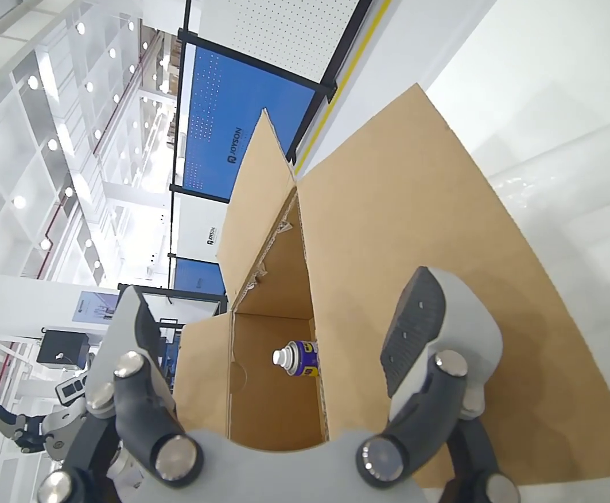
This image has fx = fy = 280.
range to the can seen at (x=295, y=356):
33.7cm.
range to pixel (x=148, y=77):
577.5cm.
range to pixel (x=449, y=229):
13.2cm.
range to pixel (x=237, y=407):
39.4cm.
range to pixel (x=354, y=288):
17.2cm.
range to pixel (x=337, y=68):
198.8cm.
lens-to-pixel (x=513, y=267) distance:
11.1cm.
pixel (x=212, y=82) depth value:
193.1cm.
